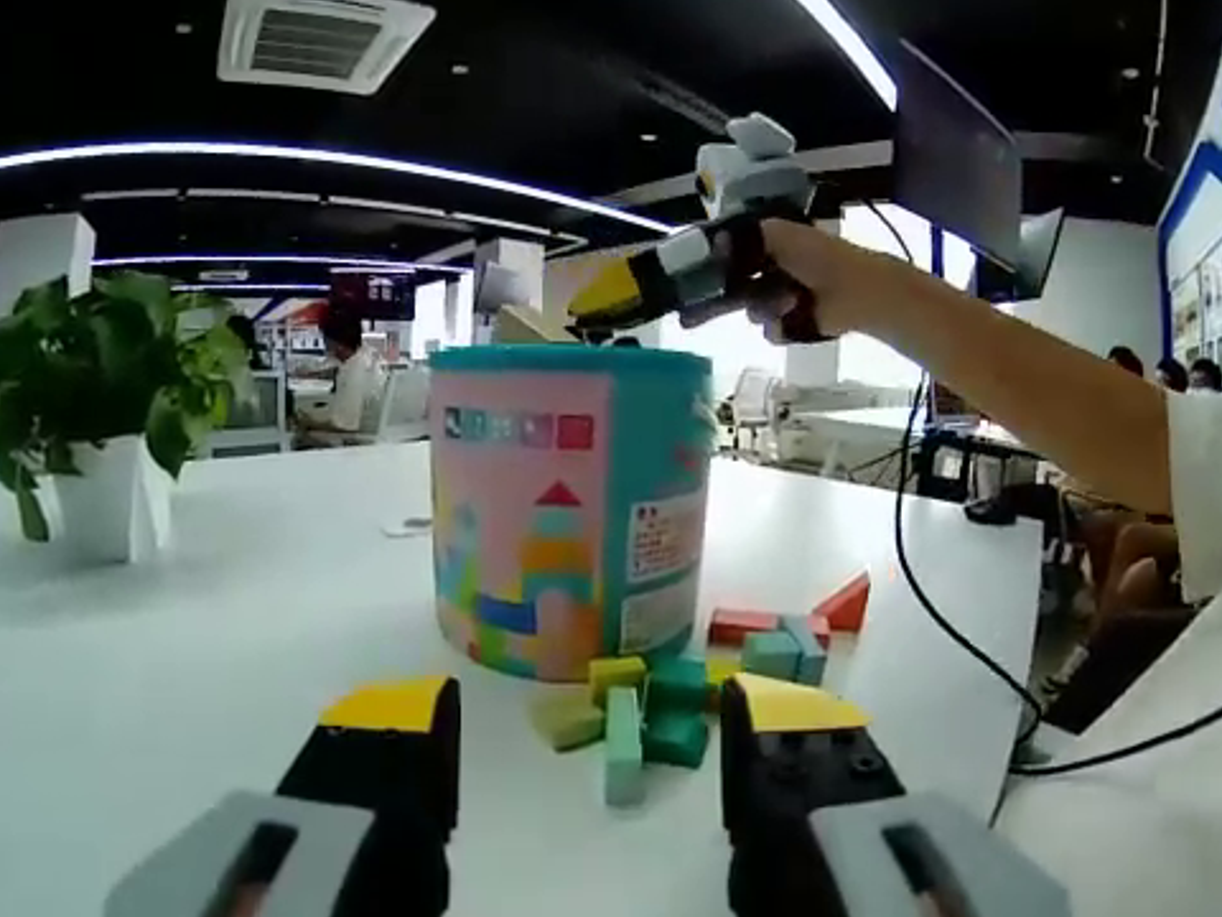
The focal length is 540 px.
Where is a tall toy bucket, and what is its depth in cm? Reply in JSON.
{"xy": [568, 505], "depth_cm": 29.5}
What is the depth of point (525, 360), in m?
0.284
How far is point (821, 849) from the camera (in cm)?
4.9
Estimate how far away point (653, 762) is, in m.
0.239
